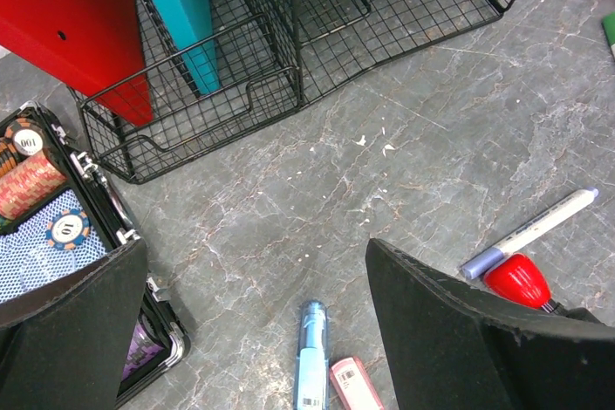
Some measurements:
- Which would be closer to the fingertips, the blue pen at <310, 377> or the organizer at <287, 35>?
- The blue pen.
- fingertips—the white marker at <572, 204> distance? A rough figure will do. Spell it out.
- Twenty-nine centimetres.
